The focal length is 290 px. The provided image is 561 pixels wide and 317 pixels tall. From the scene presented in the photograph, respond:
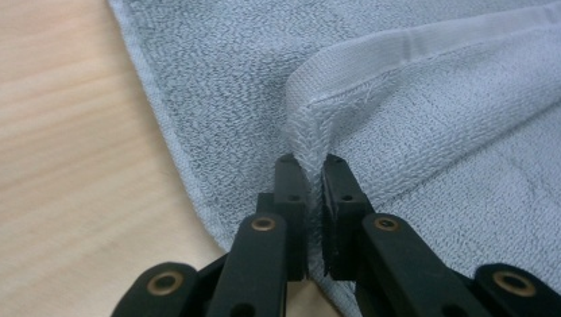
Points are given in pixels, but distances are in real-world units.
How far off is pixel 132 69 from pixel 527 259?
0.186 metres

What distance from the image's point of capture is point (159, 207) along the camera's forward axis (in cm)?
11.1

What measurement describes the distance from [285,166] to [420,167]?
66 mm

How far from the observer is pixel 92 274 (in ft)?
0.320

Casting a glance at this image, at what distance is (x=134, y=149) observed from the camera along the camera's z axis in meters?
0.121

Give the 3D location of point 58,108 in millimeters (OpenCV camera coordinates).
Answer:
(-96, -22, 126)

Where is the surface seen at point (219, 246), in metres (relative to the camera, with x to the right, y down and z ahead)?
(-0.019, 0.027, 0.089)

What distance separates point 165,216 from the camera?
110mm

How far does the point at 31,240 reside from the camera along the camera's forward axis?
0.100 m

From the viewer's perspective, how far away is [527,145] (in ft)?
0.553

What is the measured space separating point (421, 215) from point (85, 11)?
0.195 meters

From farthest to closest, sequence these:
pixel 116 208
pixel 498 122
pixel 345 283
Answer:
pixel 498 122 > pixel 116 208 > pixel 345 283

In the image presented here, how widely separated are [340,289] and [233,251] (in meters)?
0.043

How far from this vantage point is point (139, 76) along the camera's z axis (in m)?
0.121

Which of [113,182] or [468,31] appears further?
[468,31]

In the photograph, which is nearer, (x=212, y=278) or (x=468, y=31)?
(x=212, y=278)

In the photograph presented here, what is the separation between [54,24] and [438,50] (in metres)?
0.215

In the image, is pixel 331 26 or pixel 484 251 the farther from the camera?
pixel 331 26

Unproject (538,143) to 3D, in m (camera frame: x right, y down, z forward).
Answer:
(0.152, -0.009, 0.171)

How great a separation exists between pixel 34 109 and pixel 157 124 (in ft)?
0.188

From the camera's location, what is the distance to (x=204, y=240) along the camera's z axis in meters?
0.092

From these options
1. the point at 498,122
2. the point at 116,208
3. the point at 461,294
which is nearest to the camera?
the point at 461,294

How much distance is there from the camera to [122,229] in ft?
0.345
